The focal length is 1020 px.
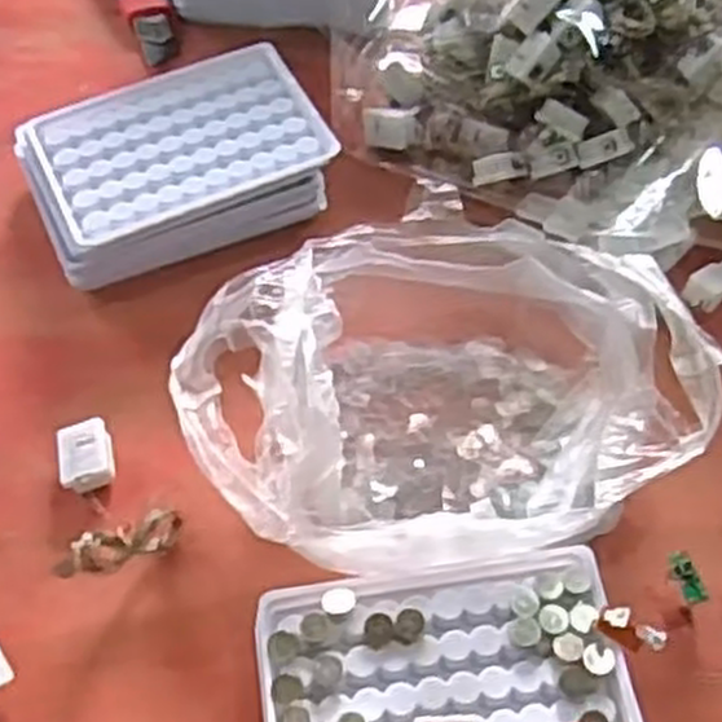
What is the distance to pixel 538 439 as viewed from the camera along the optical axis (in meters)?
0.45

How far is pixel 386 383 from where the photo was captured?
473mm

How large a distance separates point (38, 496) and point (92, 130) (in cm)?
18.4

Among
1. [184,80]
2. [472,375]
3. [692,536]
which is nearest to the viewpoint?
[692,536]

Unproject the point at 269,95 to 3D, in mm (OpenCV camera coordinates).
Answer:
(-46, -135, 526)

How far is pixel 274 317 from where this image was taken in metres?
0.43

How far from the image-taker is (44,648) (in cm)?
40.3

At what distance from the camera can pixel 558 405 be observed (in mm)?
462

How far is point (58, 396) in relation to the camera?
475mm

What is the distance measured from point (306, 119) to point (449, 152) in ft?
0.28

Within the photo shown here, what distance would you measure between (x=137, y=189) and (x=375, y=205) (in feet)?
0.40

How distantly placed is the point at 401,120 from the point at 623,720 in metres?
0.32

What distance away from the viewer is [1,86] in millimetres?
593

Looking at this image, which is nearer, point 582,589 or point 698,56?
point 582,589

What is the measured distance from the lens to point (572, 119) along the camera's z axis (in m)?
0.53

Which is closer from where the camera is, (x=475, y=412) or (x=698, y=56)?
(x=475, y=412)

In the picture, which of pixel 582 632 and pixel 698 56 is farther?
pixel 698 56

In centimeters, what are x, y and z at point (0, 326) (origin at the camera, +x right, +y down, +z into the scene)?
(-16.7, -1.6, 49.8)

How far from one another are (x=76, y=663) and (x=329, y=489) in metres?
0.12

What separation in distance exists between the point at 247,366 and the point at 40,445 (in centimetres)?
9.8

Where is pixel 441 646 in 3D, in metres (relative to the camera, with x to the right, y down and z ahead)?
(0.030, 0.105, 0.379)

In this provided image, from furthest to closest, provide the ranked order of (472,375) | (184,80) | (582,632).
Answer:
1. (184,80)
2. (472,375)
3. (582,632)

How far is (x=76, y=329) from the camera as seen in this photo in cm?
49.7
